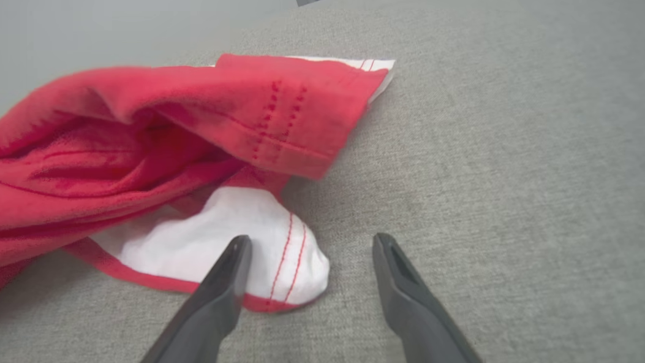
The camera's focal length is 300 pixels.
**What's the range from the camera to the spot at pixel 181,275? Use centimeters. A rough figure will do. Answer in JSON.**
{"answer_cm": 11}

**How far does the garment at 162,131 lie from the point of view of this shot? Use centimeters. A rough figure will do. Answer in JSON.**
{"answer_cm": 10}

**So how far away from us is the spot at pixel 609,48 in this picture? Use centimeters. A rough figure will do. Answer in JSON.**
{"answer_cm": 14}

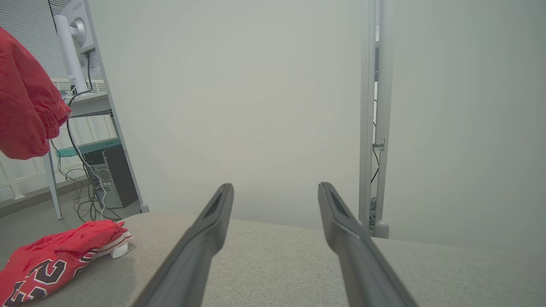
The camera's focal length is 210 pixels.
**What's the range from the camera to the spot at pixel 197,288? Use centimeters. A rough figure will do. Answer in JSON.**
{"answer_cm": 6}

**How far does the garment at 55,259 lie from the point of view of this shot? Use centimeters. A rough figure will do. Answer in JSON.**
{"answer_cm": 32}

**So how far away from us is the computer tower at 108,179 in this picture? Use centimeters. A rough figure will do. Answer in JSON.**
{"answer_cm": 148}

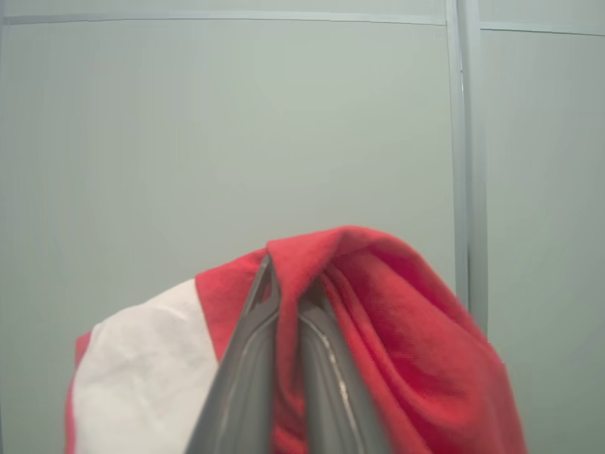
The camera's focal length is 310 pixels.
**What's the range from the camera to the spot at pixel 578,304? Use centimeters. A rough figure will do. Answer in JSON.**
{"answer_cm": 66}

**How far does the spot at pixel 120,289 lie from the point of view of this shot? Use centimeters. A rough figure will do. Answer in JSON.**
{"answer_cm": 59}

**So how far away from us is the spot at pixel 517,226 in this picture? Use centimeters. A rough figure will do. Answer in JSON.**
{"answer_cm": 66}

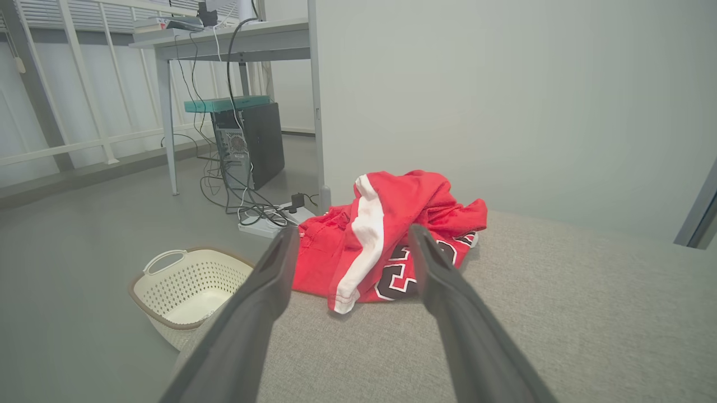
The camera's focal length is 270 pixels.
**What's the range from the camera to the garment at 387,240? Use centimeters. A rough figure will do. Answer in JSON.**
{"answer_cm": 28}

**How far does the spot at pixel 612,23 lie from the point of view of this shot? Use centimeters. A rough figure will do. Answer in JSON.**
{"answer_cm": 51}

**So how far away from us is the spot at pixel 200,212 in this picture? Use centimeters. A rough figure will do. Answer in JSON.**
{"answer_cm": 137}

